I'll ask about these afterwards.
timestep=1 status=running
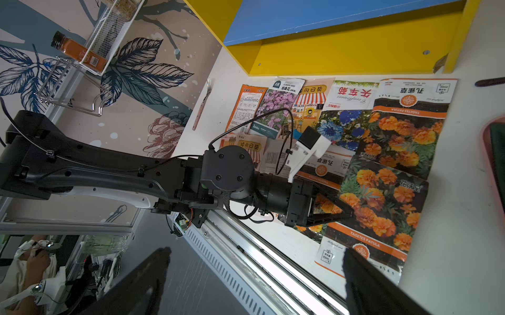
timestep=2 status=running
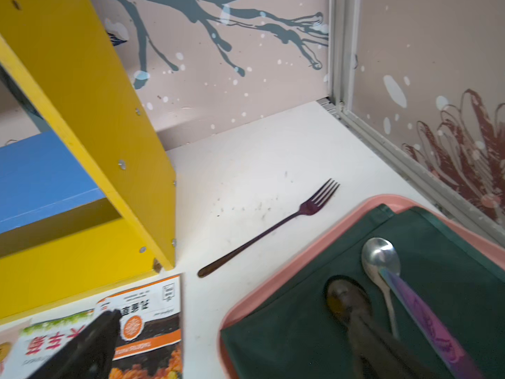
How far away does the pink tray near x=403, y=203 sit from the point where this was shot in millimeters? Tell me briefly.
Maybe 299 millimetres.

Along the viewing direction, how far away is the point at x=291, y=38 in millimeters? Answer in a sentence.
Its depth is about 507 millimetres.

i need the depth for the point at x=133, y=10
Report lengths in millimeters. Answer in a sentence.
That's 410 millimetres.

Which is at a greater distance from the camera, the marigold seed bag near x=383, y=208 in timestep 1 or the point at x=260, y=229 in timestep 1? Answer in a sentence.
The point at x=260, y=229 in timestep 1 is further away.

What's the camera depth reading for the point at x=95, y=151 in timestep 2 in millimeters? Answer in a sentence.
That's 188 millimetres.

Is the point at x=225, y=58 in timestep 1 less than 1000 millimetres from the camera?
Yes

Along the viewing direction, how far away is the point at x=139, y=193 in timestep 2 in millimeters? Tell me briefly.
Approximately 257 millimetres.

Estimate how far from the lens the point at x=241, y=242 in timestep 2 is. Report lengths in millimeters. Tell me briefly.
Depth: 312 millimetres.

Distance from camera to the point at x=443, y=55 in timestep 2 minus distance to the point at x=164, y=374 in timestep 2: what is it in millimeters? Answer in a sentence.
It's 106 millimetres farther away.

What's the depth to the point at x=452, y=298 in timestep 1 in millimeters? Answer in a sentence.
Its depth is about 237 millimetres.

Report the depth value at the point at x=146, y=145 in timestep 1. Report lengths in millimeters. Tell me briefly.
Depth: 756 millimetres.

